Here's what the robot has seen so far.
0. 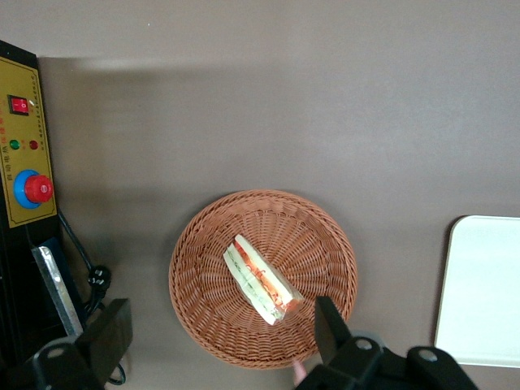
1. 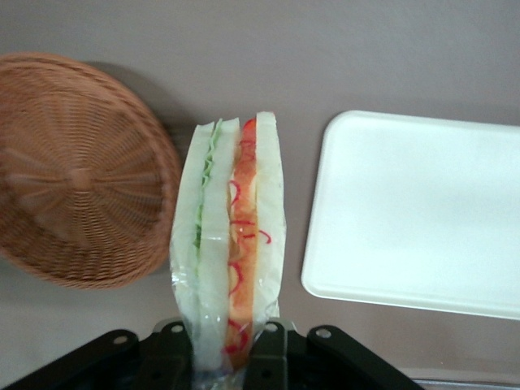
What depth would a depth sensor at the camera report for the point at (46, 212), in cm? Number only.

43.6

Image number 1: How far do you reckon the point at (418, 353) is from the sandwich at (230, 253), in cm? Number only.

51.9

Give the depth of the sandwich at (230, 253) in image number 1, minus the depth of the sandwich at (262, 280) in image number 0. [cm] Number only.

-35.2

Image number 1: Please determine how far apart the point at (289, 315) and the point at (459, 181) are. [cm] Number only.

30.1

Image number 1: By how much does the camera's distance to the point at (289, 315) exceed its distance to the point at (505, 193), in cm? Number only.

9.8

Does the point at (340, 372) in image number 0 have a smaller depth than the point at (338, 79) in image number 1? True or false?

true

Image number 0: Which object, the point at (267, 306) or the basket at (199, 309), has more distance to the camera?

basket at (199, 309)

